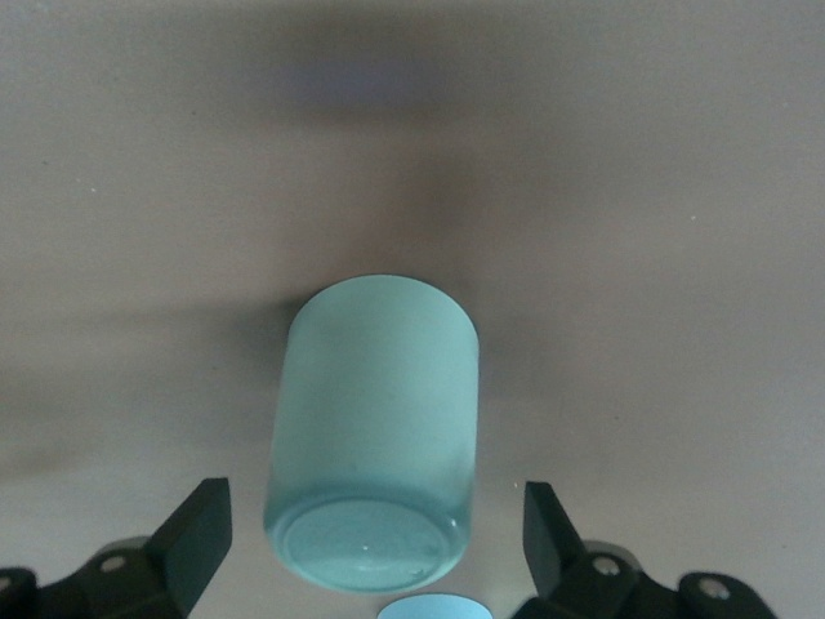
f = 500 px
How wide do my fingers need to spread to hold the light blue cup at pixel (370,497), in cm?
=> 6.0
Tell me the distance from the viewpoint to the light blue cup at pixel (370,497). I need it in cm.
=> 12.1
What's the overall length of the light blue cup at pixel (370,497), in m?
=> 0.100
